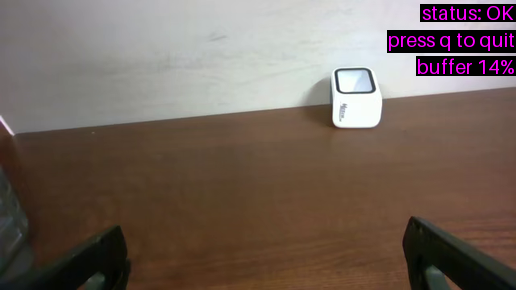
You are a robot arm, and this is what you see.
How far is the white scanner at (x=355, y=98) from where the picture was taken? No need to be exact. I'd estimate 0.49 m.
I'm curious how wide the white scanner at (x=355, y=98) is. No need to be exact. I'd say 0.09 m.
